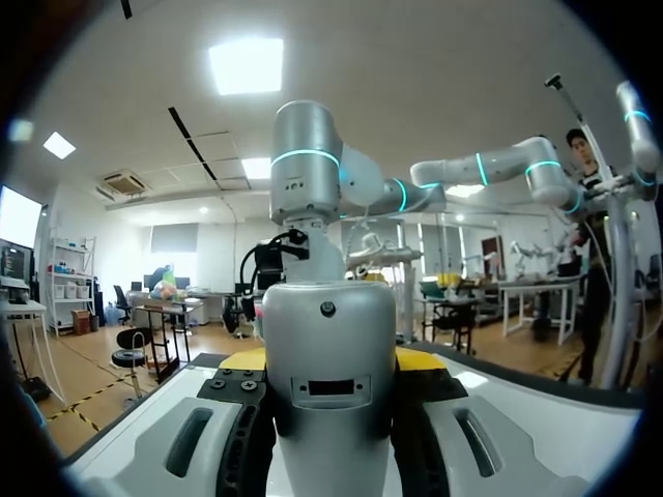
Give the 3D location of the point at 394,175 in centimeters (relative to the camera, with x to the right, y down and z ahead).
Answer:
(94.6, -132.2, 335.1)

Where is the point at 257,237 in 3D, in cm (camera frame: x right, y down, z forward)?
(-174.3, -40.4, 461.4)

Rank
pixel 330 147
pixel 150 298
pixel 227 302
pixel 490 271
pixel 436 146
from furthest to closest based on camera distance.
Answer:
pixel 490 271
pixel 227 302
pixel 436 146
pixel 150 298
pixel 330 147

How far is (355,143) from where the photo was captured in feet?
8.188

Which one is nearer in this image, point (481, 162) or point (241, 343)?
point (481, 162)

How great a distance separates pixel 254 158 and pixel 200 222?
2795 millimetres

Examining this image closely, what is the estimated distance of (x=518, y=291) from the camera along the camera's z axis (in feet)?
7.468

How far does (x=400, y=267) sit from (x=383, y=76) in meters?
1.855

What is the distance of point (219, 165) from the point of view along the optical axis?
264.9 cm

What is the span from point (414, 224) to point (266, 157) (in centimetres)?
372.2

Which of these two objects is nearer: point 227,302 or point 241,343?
point 241,343

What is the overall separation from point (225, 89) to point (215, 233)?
3.703 meters

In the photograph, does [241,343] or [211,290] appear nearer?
[241,343]

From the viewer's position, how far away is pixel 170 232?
13.544 feet

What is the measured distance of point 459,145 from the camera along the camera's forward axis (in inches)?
91.08

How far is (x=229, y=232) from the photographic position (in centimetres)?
449.9

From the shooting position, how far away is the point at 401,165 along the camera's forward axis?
3.015m

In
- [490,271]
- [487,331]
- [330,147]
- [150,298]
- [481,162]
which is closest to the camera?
[330,147]

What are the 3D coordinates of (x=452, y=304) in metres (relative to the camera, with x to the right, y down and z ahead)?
(1.100, 0.467, 1.848)

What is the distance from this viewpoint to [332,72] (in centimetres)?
137.7

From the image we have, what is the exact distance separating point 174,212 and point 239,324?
281.8 cm

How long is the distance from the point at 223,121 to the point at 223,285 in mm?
3505

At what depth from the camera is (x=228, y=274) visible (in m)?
4.368
